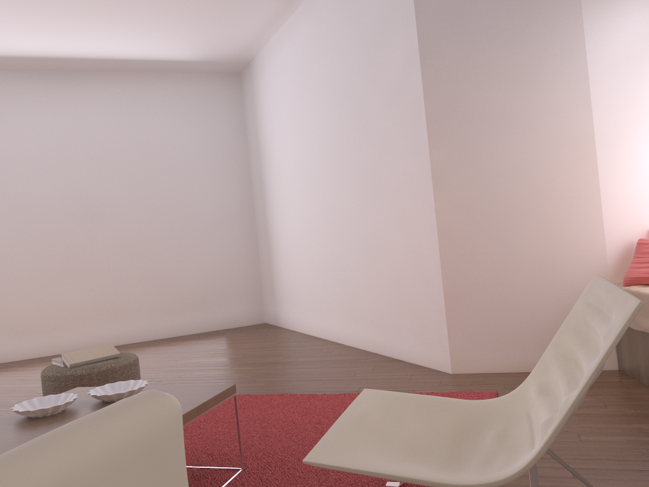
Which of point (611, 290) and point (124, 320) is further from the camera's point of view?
point (124, 320)

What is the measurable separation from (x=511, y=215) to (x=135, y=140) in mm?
4831

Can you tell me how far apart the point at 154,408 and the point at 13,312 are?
6328mm

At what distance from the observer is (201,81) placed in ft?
23.3

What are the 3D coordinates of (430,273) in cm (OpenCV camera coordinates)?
(73, 20, 389)

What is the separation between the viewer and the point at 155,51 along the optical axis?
6.24 m

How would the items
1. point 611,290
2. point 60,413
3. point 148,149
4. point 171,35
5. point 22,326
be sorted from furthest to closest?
1. point 148,149
2. point 22,326
3. point 171,35
4. point 60,413
5. point 611,290

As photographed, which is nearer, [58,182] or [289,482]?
[289,482]

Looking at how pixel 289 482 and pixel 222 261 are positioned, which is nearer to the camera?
pixel 289 482

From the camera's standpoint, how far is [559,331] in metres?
1.92

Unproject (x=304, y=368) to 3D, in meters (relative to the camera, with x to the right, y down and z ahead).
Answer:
(-0.16, 0.97, 4.41)

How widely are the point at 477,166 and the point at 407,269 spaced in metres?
0.92

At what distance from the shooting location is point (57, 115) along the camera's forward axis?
6506 millimetres

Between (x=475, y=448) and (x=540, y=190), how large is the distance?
87.8 inches

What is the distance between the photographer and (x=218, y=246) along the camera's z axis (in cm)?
712

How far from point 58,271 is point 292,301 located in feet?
8.84

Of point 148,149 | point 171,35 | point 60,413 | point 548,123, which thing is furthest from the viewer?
point 148,149

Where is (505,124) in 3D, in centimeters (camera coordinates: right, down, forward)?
(116, -76, 361)

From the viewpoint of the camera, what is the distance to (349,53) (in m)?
4.63

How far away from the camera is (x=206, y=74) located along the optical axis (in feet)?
23.4

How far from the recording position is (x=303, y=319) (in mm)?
6110

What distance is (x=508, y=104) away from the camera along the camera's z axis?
11.8 feet

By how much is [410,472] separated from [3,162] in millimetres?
6314
